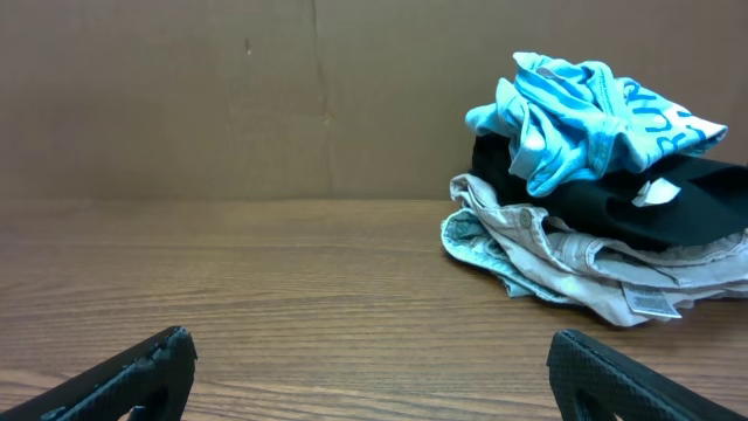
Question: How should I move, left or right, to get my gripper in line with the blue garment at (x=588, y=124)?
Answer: Right.

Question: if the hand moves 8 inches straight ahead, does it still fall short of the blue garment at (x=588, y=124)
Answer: Yes.

